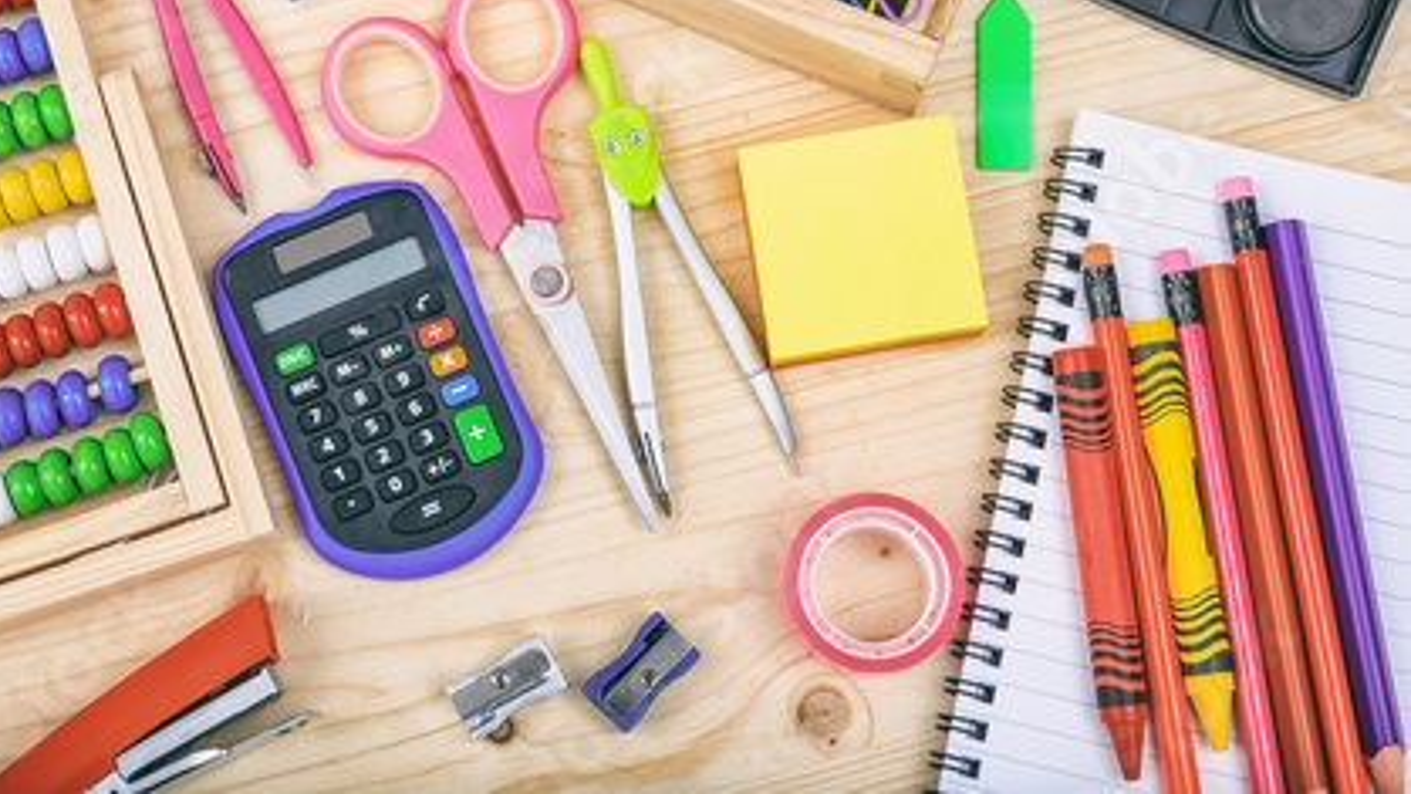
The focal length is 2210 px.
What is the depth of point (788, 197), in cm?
52.1
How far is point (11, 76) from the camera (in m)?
0.529
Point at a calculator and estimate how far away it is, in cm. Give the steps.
Location: (379, 380)
Endpoints: (308, 211), (457, 565)
Span in the image = √((457 - 308)² + (565 - 211)²) = 384 px
Physical span ≈ 8.9 cm
Depth = focal length × physical span / span in the image = 2210 × 8.9 / 384 = 51.2 cm
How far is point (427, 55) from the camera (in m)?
0.532
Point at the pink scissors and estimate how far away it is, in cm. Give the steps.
Location: (511, 170)
Endpoints: (403, 21), (653, 528)
Span in the image = √((653 - 403)² + (528 - 21)²) = 565 px
Physical span ≈ 13.4 cm
Depth = focal length × physical span / span in the image = 2210 × 13.4 / 565 = 52.4 cm
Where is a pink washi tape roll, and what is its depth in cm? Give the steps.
Location: (902, 532)
Endpoints: (784, 565), (963, 596)
Span in the image = √((963 - 784)² + (596 - 565)²) = 182 px
Physical span ≈ 4.2 cm
Depth = focal length × physical span / span in the image = 2210 × 4.2 / 182 = 51.0 cm
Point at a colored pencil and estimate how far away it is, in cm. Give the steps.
Location: (1220, 522)
Endpoints: (1173, 251), (1267, 785)
Span in the image = √((1267 - 1173)² + (785 - 251)²) = 542 px
Physical span ≈ 12.3 cm
Depth = focal length × physical span / span in the image = 2210 × 12.3 / 542 = 50.2 cm
